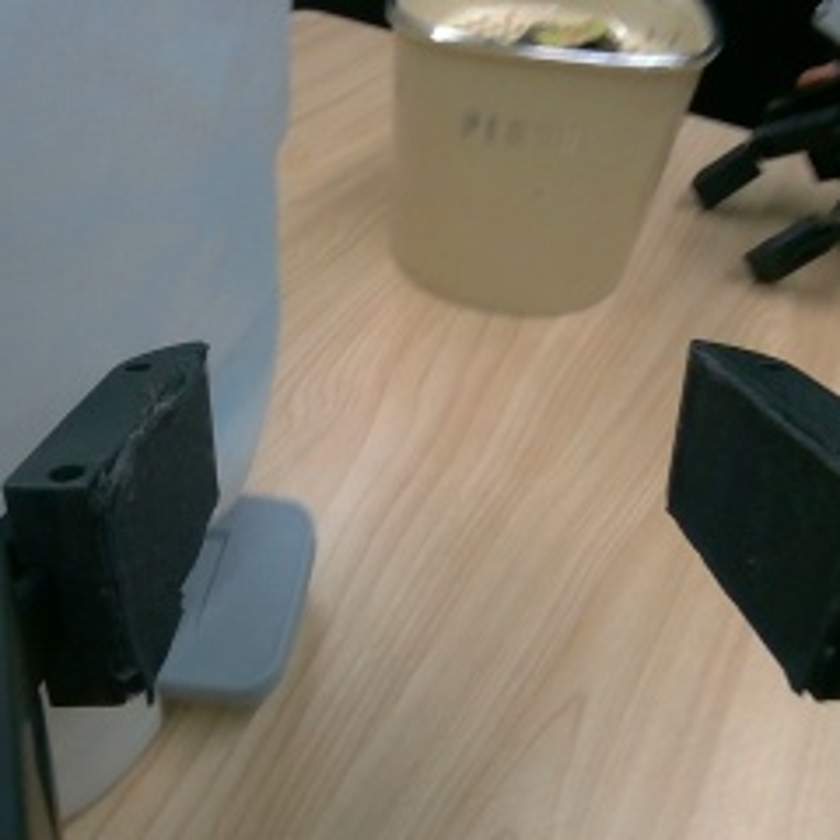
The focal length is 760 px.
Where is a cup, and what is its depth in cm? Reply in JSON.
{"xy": [537, 110], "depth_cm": 30.8}
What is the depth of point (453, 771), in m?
0.23
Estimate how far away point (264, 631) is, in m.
0.22
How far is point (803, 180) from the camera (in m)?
0.52
